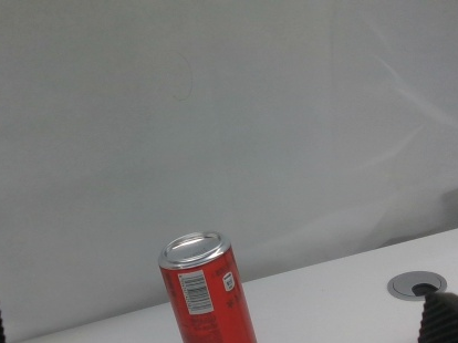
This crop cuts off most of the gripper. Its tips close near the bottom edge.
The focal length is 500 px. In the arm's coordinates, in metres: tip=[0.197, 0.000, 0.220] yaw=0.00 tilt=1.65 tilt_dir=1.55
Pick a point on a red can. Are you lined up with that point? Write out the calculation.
Red can: pixel (214, 315)
Where the gripper would land if it went straight down: below the picture
Gap right in the picture ≈ -0.019 m
Gap up in the picture ≈ 0.206 m
Picture right, in the arm's axes = (cos(yaw), sin(yaw)) = (cos(0.00), sin(0.00)) = (1.000, 0.000)
Picture up, in the arm's axes = (-sin(yaw), cos(yaw)) = (0.000, 1.000)
Move = gap right · picture right + gap up · picture up = -0.019 · (1.000, 0.000) + 0.206 · (0.000, 1.000) = (-0.019, 0.206) m
Target = tip + move = (0.197, 0.000) + (-0.019, 0.206) = (0.178, 0.206) m
Length of the move = √((-0.019)² + 0.206²) = 0.207 m
Lined up (within 0.02 m)? 0.207 ≥ 0.02, so no
